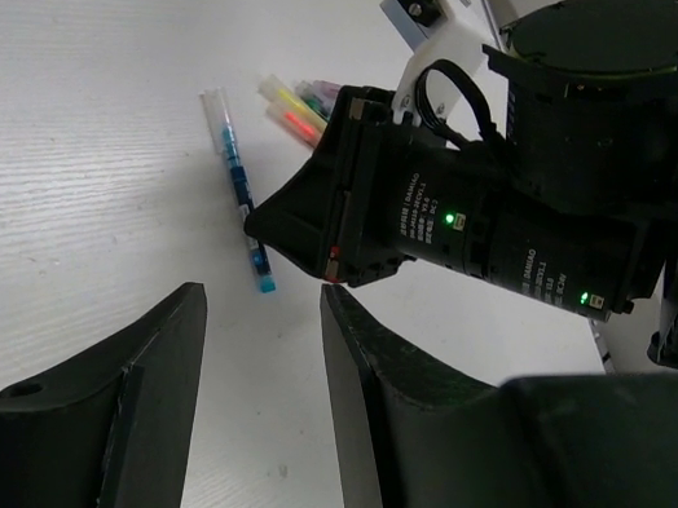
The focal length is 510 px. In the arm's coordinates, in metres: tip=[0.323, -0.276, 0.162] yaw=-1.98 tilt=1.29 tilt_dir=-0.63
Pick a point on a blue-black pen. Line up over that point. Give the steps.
Blue-black pen: at (216, 107)
Where the gripper would land: (103, 345)
Offset right in the picture ≈ 0.057 m
Offset up in the picture ≈ 0.162 m
Picture right, in the arm's axes = (cos(yaw), sin(yaw)) = (cos(-1.98), sin(-1.98)) = (-0.398, -0.917)
Picture up, in the arm's axes = (-sin(yaw), cos(yaw)) = (0.917, -0.398)
Move = offset right × picture right + offset up × picture up = 0.057 × (-0.398, -0.917) + 0.162 × (0.917, -0.398) = (0.126, -0.117) m
Goal = tip + move = (0.323, -0.276) + (0.126, -0.117) = (0.449, -0.393) m
Length of the move = √(0.126² + (-0.117)²) = 0.172 m
Lined up before moving (within 0.02 m)? 0.172 ≥ 0.02, so no
